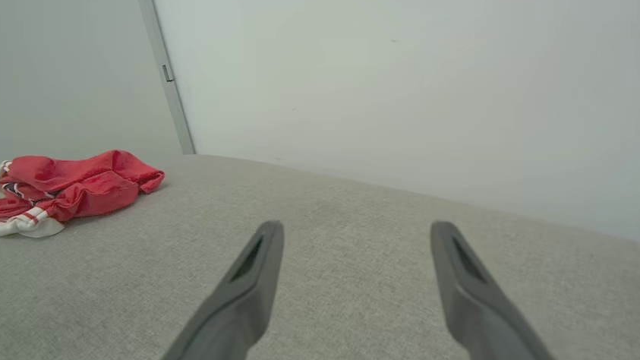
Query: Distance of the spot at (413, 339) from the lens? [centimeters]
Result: 22.7 centimeters
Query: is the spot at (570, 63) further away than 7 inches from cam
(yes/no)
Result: yes
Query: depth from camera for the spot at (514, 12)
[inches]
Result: 17.7 inches
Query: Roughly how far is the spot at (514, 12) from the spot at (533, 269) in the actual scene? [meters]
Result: 0.333 meters
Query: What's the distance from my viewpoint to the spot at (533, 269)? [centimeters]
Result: 28.0 centimeters
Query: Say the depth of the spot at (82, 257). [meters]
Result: 0.363 meters
